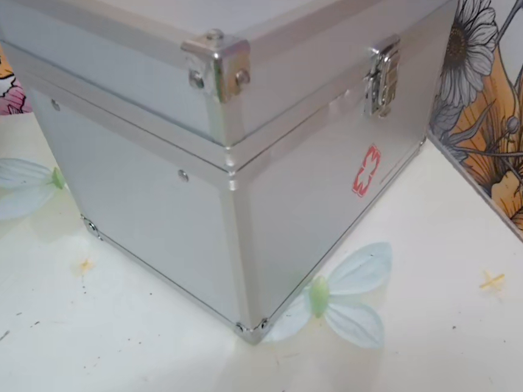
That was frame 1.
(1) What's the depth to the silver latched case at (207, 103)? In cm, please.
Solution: roughly 16 cm
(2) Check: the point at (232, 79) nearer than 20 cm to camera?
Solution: yes
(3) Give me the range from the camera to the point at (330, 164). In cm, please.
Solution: roughly 23 cm
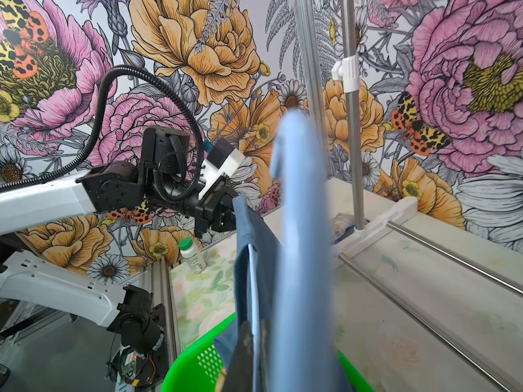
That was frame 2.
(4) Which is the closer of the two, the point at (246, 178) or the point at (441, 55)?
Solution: the point at (441, 55)
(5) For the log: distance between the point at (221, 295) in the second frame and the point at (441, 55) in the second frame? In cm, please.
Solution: roughly 70 cm
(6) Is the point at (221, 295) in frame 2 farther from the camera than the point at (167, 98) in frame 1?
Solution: yes
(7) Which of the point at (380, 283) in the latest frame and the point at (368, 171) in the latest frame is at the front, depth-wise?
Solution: the point at (380, 283) in the latest frame
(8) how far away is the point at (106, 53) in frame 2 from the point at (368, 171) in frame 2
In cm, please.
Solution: roughly 81 cm
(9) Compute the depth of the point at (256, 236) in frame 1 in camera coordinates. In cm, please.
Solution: roughly 20 cm
